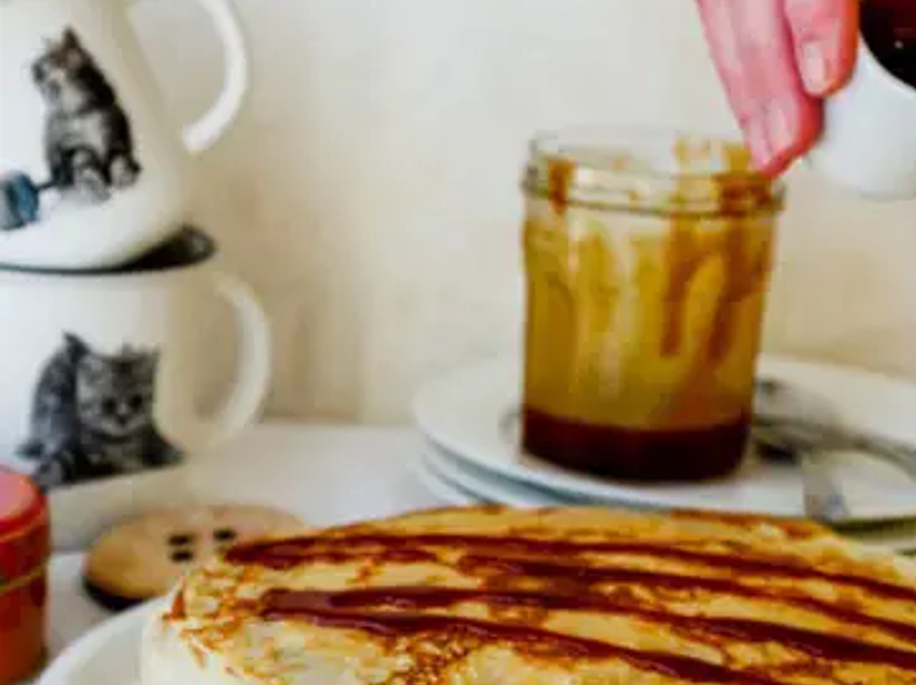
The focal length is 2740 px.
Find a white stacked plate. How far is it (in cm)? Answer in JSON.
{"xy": [759, 483], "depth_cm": 87.1}
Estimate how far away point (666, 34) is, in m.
0.96
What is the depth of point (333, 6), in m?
0.96
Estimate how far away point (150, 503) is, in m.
0.85
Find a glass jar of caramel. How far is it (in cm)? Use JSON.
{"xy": [643, 303], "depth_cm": 86.4}
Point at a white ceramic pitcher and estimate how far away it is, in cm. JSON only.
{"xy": [904, 115], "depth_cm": 67.8}
